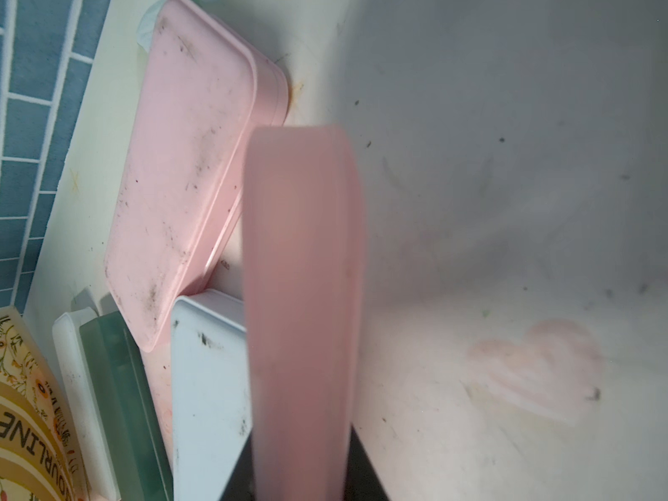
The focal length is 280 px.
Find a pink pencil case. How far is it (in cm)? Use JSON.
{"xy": [214, 91], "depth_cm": 13.3}
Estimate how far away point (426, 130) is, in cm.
10.9
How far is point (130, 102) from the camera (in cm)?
23.8
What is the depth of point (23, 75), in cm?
27.9
